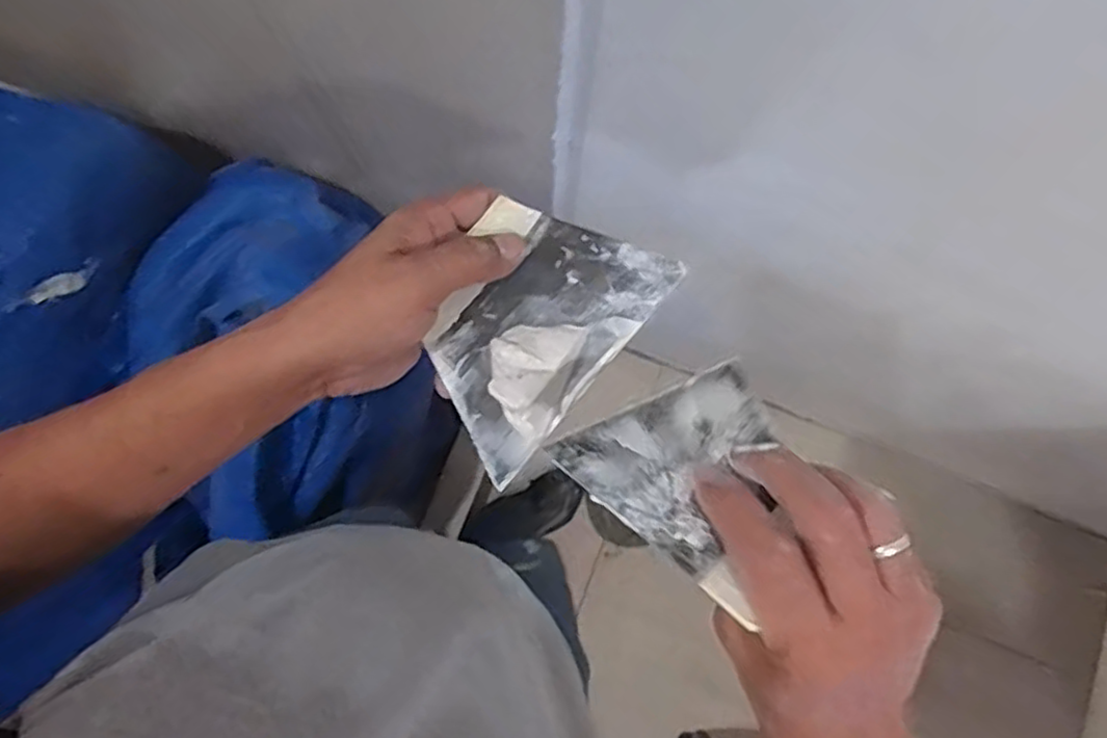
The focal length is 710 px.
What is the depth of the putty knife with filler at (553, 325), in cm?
35.4
